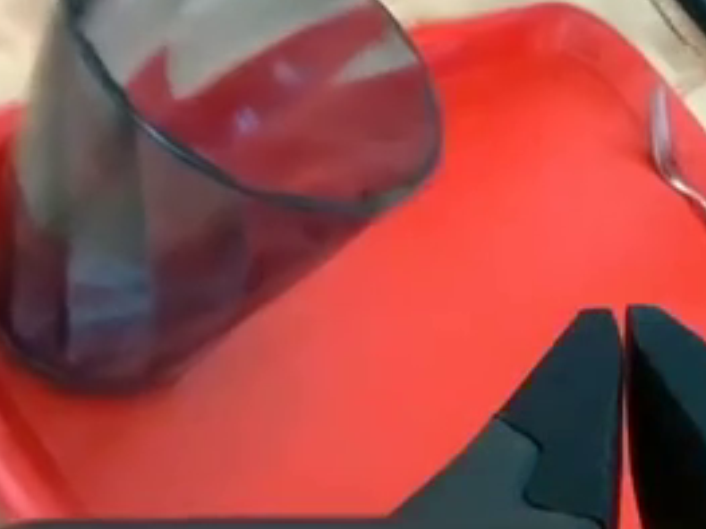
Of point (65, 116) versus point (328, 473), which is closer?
point (65, 116)

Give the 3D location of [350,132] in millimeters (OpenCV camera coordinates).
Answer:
(0, -35, 236)

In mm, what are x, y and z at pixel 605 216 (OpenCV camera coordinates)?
(137, -26, 458)

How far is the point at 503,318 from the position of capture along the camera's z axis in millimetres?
376

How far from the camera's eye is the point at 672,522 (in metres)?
0.08

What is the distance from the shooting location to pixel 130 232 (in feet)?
0.65

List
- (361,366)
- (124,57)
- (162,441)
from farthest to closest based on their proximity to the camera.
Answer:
(361,366) > (162,441) > (124,57)

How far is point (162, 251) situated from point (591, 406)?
0.14 metres

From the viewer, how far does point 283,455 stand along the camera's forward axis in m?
0.29

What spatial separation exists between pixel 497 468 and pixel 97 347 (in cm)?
19.3

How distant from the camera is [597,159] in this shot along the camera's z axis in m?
0.49

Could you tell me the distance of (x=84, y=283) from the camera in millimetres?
220

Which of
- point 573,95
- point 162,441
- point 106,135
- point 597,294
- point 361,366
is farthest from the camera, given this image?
point 573,95

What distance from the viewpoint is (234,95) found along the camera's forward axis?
25.1 cm

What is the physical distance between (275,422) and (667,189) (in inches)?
12.49

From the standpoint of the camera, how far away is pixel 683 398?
0.247 feet

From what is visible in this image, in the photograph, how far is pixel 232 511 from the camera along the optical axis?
277 millimetres

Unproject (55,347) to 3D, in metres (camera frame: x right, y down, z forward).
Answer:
(-0.075, 0.021, 0.250)

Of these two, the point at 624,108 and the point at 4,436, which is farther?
the point at 624,108

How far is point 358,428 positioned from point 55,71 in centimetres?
16.9

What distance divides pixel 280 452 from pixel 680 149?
0.35 m

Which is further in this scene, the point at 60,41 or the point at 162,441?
the point at 162,441

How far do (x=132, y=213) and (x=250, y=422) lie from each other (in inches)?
4.67
